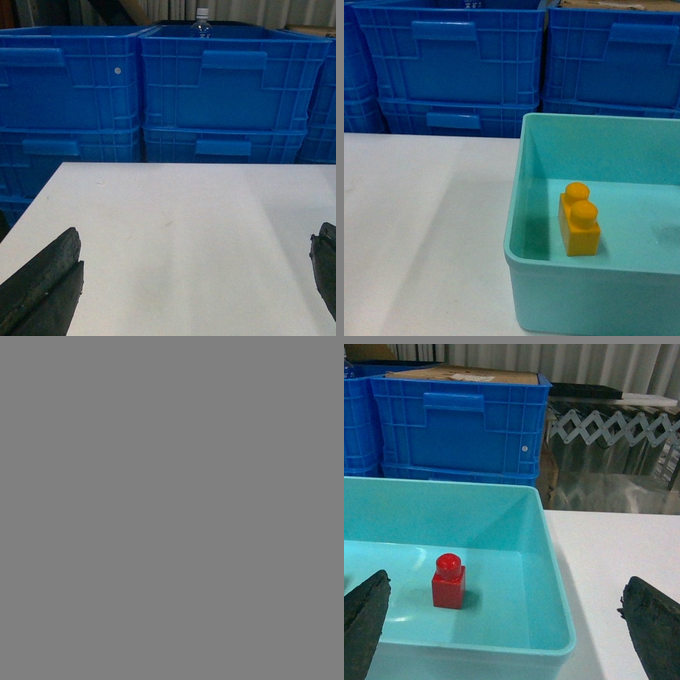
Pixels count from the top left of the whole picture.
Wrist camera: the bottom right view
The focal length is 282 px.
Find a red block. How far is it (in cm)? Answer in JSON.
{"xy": [450, 581], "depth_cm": 28.8}
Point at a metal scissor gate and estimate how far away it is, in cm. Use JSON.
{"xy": [617, 427], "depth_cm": 126.0}
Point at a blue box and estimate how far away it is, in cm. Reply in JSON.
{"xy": [553, 575], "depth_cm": 21.9}
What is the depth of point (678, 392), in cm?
168.2
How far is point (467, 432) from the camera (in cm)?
51.0
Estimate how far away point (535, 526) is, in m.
0.323
